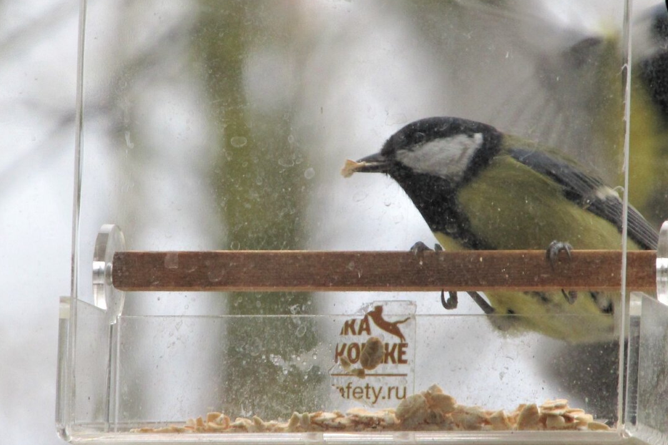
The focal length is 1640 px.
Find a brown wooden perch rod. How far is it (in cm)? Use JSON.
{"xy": [381, 273], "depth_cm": 44.8}
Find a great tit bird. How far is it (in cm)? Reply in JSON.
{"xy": [517, 213], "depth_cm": 46.9}
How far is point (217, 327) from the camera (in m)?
0.45
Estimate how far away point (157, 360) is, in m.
0.45
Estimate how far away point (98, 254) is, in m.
0.45
